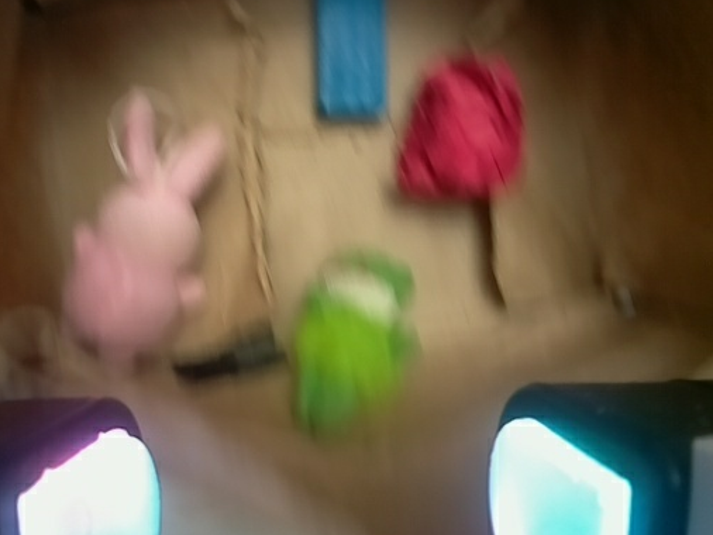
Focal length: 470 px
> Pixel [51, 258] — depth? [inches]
Looks like 7.7 inches.
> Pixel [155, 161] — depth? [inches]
Looks like 6.8 inches.
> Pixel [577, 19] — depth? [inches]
Looks like 8.6 inches.
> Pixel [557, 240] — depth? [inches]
Looks like 8.9 inches.
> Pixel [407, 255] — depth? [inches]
Looks like 8.9 inches.
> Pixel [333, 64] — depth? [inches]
Looks like 8.0 inches.
